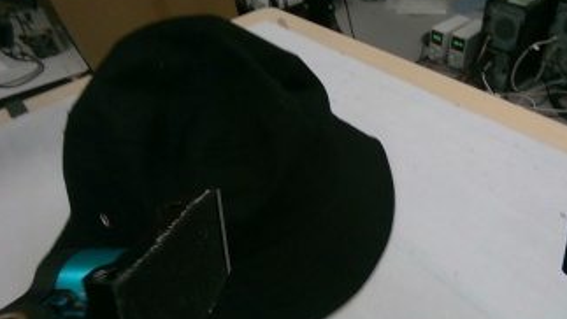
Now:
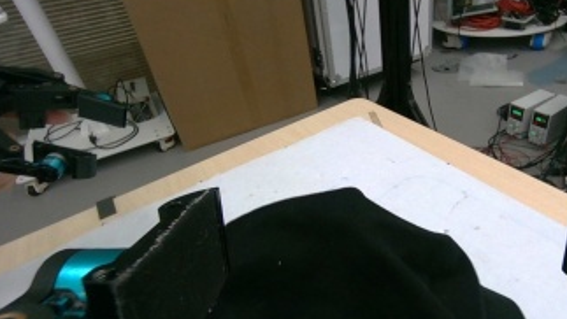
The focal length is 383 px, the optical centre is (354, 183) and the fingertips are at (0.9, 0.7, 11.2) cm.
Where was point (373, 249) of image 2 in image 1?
[229, 50]
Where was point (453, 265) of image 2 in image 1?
[303, 79]
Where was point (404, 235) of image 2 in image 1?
[257, 45]
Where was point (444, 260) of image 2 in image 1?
[294, 72]
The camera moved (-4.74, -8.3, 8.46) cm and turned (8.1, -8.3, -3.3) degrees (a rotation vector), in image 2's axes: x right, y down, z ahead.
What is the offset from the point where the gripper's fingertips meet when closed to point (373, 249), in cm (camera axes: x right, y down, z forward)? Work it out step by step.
Match in image 1: (229, 50)
Lens distortion: small
With the camera's turn undone = (229, 50) rotated by (-8.1, 8.3, 3.3) degrees = (297, 107)
Disparity in y = 107 - 249 = -142 px
Pixels from centre = 107 - 183 = -76 px
Depth = (focal length · move down - pixels from centre · move ahead) / disparity = (383 · (-8.3) - (-76) · 8.46) / (-142) = (-3178.9 - (-642.96)) / (-142) = -2535.94 / (-142) = 17.9 cm
Right of the camera = (x - centre x) · depth / focal length = (373 - 354) · 17.9 / 383 = 0.9 cm
Down from the camera = (y - centre y) · depth / focal length = (249 - 183) · 17.9 / 383 = 3.1 cm
From the fingertips = (right, down, depth) - fingertips = (0.9, 3.1, 17.9) - (0.9, 0.7, 11.2) = (0.0, 2.4, 6.7) cm
If I closed now, would that point be between the fingertips? no
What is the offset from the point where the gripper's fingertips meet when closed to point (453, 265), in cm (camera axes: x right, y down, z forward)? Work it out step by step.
Match in image 1: (303, 79)
Lens distortion: small
With the camera's turn undone = (303, 79) rotated by (-8.1, 8.3, 3.3) degrees = (364, 135)
Disparity in y = 135 - 265 = -130 px
Pixels from centre = 135 - 183 = -48 px
Depth = (focal length · move down - pixels from centre · move ahead) / disparity = (383 · (-8.3) - (-48) · 8.46) / (-130) = (-3178.9 - (-406.08)) / (-130) = -2772.82 / (-130) = 21.3 cm
Right of the camera = (x - centre x) · depth / focal length = (453 - 354) · 21.3 / 383 = 5.5 cm
Down from the camera = (y - centre y) · depth / focal length = (265 - 183) · 21.3 / 383 = 4.6 cm
From the fingertips = (right, down, depth) - fingertips = (5.5, 4.6, 21.3) - (0.9, 0.7, 11.2) = (4.6, 3.9, 10.1) cm
If I closed now, would that point be between the fingertips? no
